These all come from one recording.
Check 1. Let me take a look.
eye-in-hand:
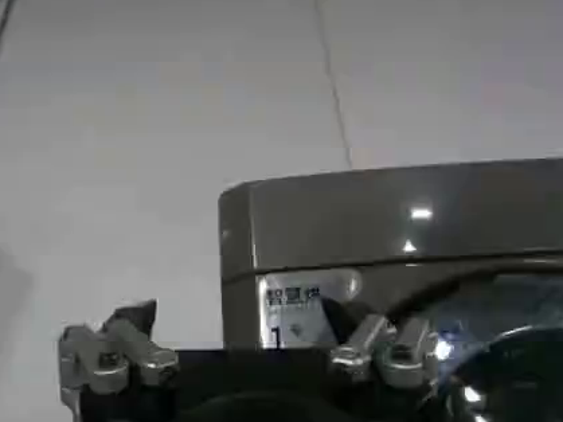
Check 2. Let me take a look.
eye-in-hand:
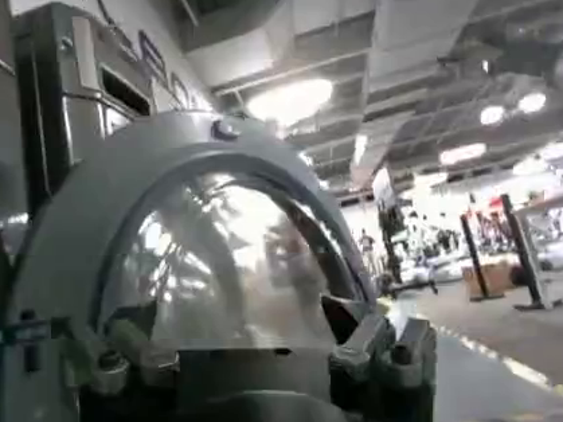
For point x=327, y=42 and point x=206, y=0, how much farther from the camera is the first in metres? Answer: 1.46 m
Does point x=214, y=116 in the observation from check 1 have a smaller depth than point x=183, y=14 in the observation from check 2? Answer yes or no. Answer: yes
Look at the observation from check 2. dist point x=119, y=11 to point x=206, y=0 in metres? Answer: 2.58 m
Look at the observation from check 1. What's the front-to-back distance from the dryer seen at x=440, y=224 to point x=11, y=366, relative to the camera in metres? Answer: 0.65 m
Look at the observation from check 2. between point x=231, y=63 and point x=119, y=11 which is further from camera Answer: point x=231, y=63
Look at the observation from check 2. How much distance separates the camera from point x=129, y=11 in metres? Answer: 3.50 m
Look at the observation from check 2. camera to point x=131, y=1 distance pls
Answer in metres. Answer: 3.59 m
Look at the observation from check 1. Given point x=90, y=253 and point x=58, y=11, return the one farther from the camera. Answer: point x=58, y=11
